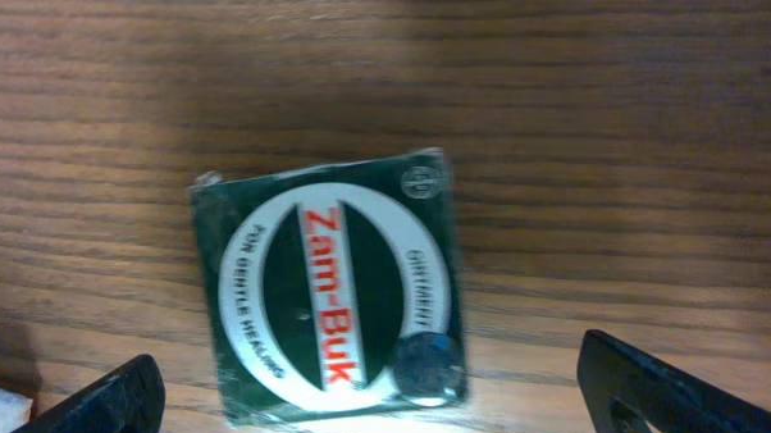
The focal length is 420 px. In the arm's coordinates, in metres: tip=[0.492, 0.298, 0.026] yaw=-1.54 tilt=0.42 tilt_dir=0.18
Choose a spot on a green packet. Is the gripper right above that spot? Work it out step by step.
Green packet: pixel (325, 237)
Where the gripper would land: (358, 372)
Error right in the picture: about -0.007 m
Error up in the picture: about 0.033 m
Picture right, in the arm's axes = (cos(yaw), sin(yaw)) = (cos(-1.54), sin(-1.54)) = (0.031, -1.000)
Picture up, in the arm's axes = (-sin(yaw), cos(yaw)) = (1.000, 0.031)
Move = error right * picture right + error up * picture up = -0.007 * (0.031, -1.000) + 0.033 * (1.000, 0.031) = (0.033, 0.008) m
New position = tip + move = (0.492, 0.298) + (0.033, 0.008) = (0.525, 0.306) m
Length of the move = sqrt(0.033^2 + 0.008^2) = 0.034 m
Lined up (within 0.02 m)? 0.034 >= 0.02, so no
